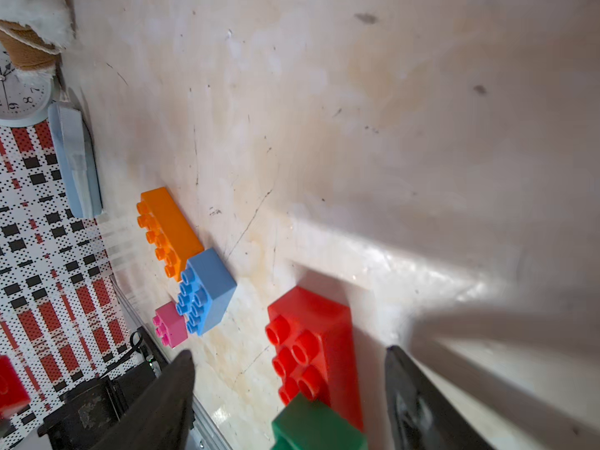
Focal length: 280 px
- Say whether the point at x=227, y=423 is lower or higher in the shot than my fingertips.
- lower
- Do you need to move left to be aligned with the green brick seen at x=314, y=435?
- no
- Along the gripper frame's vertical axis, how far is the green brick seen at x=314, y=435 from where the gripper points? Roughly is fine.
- 1 inch down
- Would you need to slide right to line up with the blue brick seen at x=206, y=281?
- no
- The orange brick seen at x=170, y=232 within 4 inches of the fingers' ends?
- no
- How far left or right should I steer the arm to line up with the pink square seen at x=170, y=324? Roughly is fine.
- 5 inches left
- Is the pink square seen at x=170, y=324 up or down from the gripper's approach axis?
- down
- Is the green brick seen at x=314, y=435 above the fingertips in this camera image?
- no
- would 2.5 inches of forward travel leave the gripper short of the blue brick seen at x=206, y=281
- yes
